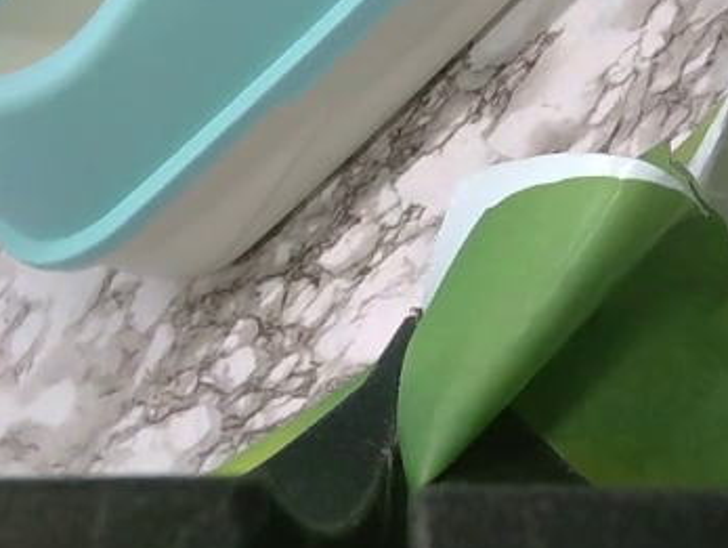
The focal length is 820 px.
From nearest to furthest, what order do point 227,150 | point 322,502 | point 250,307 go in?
point 322,502 < point 227,150 < point 250,307

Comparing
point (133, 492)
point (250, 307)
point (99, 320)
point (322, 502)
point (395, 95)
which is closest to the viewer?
point (133, 492)

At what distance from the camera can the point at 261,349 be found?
47.2 cm

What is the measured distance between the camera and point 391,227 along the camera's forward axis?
450 mm

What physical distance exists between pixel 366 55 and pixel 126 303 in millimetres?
246

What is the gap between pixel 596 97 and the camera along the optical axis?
0.404 meters

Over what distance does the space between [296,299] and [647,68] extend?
0.743 feet

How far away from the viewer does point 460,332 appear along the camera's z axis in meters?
0.091

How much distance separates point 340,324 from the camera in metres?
0.446

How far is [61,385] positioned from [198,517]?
0.562m

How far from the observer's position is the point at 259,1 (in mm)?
382

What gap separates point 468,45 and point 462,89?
0.030 metres

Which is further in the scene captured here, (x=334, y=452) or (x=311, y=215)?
(x=311, y=215)

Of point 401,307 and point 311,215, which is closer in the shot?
point 401,307

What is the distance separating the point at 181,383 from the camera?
1.635 feet

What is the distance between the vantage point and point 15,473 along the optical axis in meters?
0.554

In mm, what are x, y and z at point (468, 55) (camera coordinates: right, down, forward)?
(60, -126, 464)

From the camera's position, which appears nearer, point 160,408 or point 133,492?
point 133,492

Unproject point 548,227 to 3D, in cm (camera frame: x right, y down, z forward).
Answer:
(2.1, -0.5, 9.0)

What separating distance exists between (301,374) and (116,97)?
16.7 centimetres

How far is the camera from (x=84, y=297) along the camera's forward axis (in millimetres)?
584

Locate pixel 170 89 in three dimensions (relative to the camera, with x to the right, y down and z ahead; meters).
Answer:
(-0.089, -0.087, 0.395)

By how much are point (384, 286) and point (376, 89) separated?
10.6cm
